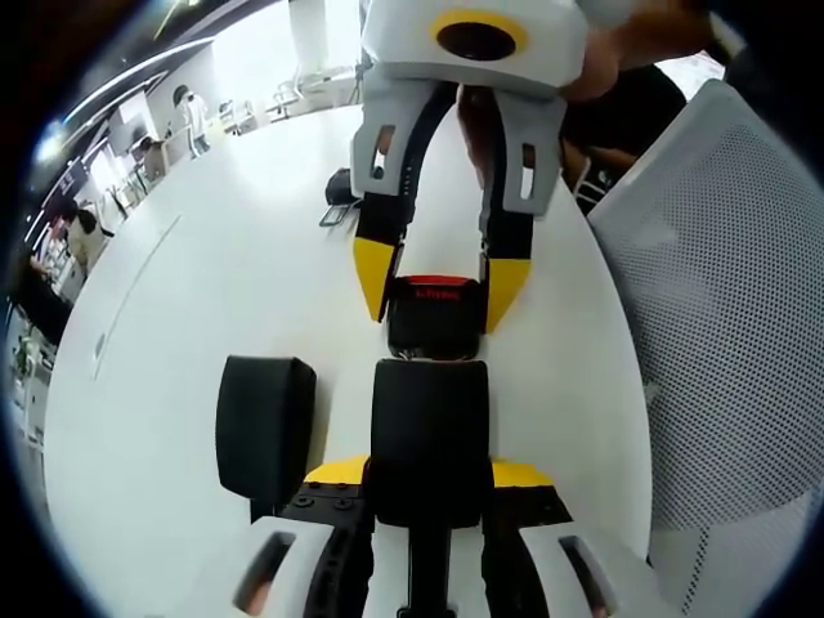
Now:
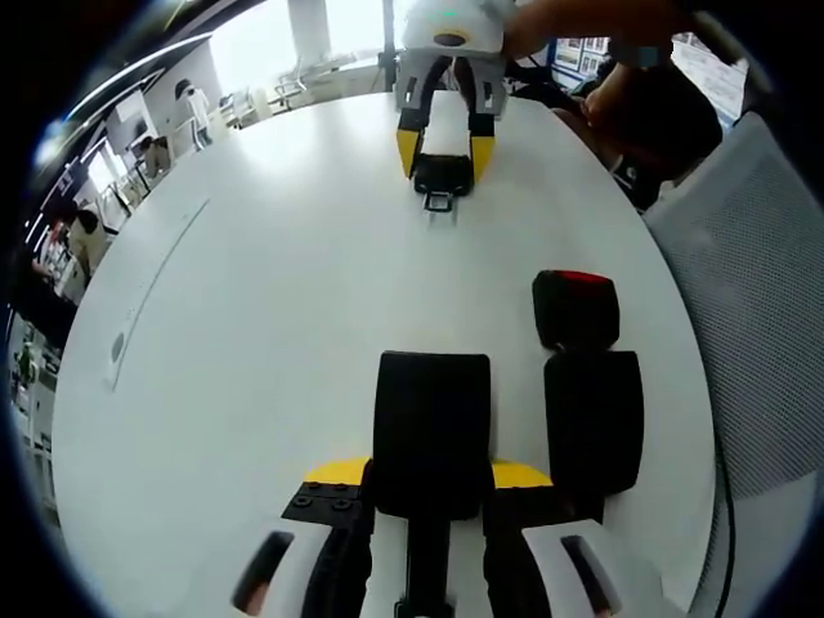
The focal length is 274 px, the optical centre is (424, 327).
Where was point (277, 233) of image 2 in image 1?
[232, 242]
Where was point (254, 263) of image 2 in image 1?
[210, 267]
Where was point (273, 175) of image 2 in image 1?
[246, 188]
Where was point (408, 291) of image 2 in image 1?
[308, 295]
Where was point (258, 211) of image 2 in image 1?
[225, 222]
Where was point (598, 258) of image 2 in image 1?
hidden
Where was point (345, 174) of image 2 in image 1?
[298, 188]
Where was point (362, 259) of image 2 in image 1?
[283, 267]
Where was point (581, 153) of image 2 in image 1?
hidden
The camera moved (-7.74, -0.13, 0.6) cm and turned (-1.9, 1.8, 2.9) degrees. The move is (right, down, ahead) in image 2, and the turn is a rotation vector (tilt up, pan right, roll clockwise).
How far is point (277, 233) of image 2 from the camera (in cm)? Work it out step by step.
Match in image 1: (232, 242)
Lens distortion: too large to triangulate
Depth by eye ≈ 20.1 cm
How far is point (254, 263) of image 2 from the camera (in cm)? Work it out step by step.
Match in image 1: (210, 267)
Lens distortion: too large to triangulate
Depth by eye ≈ 18.4 cm
